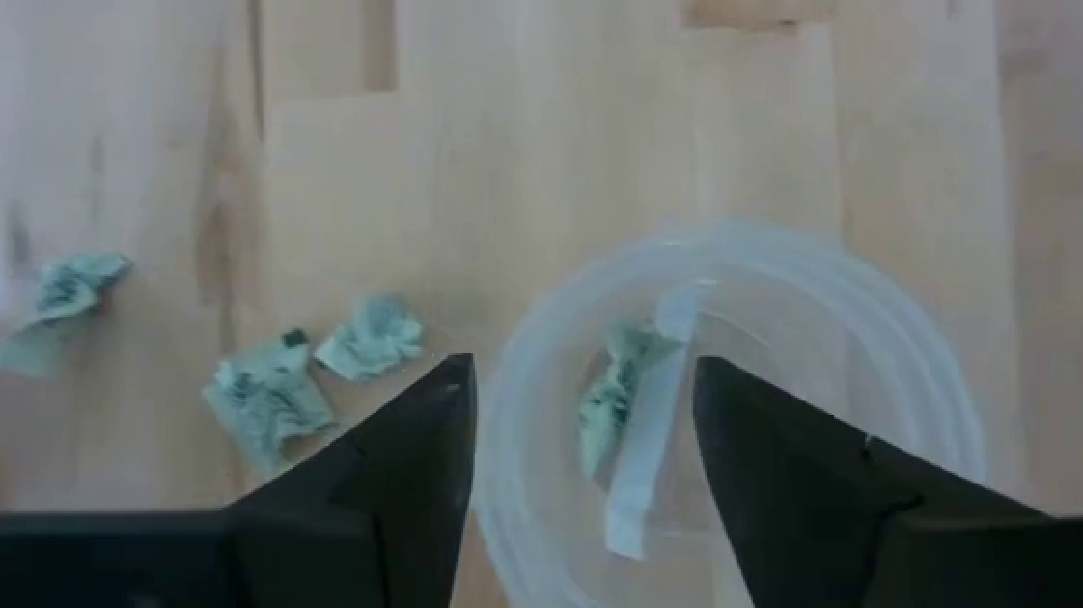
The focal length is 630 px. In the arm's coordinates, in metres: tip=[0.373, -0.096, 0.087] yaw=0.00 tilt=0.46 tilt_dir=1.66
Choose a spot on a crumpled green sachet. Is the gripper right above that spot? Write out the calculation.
Crumpled green sachet: at (620, 394)
Where the gripper would land: (577, 366)
Offset right in the image ≈ 0.013 m
Offset up in the image ≈ -0.009 m
Image right, in the arm's axes = (cos(yaw), sin(yaw)) = (cos(0.00), sin(0.00)) = (1.000, 0.000)
Image up, in the arm's axes = (-sin(yaw), cos(yaw)) = (0.000, 1.000)
Move = offset right × image right + offset up × image up = 0.013 × (1.000, 0.000) + (-0.009) × (0.000, 1.000) = (0.013, -0.009) m
Target = tip + move = (0.373, -0.096) + (0.013, -0.009) = (0.386, -0.105) m
Length of the move = √(0.013² + (-0.009)²) = 0.016 m
Lined up (within 0.02 m)? 0.016 < 0.02, so yes
